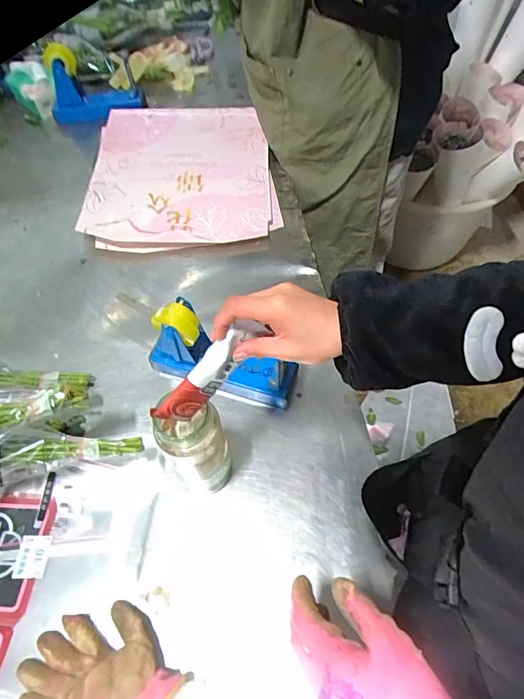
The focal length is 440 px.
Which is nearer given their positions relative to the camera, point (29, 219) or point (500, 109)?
point (29, 219)

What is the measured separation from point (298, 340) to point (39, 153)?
89.2cm

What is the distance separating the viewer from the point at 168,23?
1.04 meters

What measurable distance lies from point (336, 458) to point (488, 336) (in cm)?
27.9

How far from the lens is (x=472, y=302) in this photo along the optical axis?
1.186 feet

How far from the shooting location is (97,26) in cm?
99.3

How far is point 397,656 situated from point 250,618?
0.24 metres

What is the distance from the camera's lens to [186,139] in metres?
0.90

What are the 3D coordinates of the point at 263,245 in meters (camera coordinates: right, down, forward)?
(0.002, -0.185, 0.795)

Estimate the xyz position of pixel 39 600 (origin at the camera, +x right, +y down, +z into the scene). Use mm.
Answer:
(-245, 276, 488)

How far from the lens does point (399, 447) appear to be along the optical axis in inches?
53.89

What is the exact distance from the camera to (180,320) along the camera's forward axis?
544mm

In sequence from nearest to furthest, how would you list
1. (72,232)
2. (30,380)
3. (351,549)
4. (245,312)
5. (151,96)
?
(245,312) < (351,549) < (30,380) < (72,232) < (151,96)

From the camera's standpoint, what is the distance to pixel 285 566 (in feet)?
1.67

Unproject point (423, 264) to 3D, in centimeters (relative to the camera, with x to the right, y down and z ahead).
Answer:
(60.3, -31.6, 166.0)

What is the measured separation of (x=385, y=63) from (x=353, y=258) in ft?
1.27

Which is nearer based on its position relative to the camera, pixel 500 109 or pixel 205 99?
pixel 205 99

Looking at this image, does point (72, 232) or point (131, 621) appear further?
point (72, 232)

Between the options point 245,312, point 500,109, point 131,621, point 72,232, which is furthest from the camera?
point 500,109

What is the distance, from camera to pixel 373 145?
83.3cm

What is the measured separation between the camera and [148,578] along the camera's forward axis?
1.652 feet

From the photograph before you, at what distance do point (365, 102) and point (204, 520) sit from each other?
2.405ft

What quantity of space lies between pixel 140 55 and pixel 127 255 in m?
0.59
